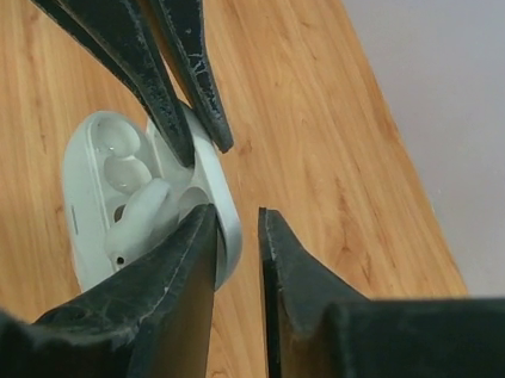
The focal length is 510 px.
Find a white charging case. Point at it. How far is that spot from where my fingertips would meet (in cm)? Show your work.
Where the fingertips would meet: at (239, 220), depth ~ 14.9 cm
White charging case: at (111, 172), depth ~ 15.4 cm
Forward = object depth - fingertip depth = 15.4 - 14.9 = 0.5 cm
Right of the fingertips ~ -3.9 cm
Down from the fingertips ~ -1.4 cm
Total distance = sqrt(forward**2 + right**2 + down**2) = sqrt(0.5**2 + (-3.9)**2 + (-1.4)**2) = 4.2 cm
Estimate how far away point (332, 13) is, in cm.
77.1
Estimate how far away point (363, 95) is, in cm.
71.1
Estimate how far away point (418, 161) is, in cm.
67.6
